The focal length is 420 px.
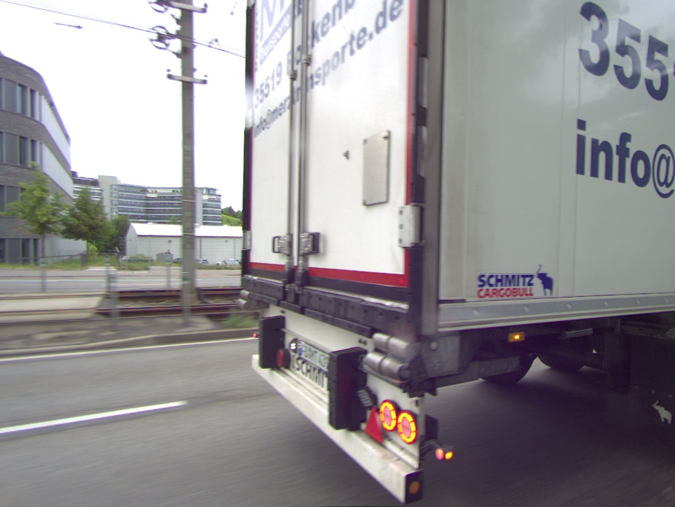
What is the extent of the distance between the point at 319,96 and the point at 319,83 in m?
0.13

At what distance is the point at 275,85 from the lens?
1297 millimetres

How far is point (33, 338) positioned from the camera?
272 inches

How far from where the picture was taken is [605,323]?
2.17 m

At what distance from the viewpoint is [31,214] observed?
24187 millimetres

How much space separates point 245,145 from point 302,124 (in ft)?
0.82

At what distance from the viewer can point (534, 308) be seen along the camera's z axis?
5.81 ft

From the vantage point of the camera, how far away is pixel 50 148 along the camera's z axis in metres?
39.8

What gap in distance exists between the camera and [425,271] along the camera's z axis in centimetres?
155

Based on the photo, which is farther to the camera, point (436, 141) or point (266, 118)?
point (436, 141)

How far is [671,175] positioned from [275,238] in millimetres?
2572

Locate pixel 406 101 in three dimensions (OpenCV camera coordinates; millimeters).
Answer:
(256, -537, 1517)

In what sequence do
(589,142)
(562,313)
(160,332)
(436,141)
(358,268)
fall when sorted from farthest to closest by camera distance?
(160,332), (589,142), (562,313), (436,141), (358,268)

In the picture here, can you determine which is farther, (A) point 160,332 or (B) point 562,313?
(A) point 160,332

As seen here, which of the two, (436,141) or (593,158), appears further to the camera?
(593,158)

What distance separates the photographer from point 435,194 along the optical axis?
1546mm

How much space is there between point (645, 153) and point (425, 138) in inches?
64.7

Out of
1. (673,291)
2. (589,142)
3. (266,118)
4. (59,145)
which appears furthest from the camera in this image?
(59,145)

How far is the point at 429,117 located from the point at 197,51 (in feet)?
2.86

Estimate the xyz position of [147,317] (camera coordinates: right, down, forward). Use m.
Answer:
(-3.67, 1.20, 8.34)

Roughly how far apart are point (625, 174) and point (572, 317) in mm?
891

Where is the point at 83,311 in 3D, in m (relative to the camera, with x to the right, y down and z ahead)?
(-5.27, 1.16, 9.00)

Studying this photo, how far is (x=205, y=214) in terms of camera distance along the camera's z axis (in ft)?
3.42
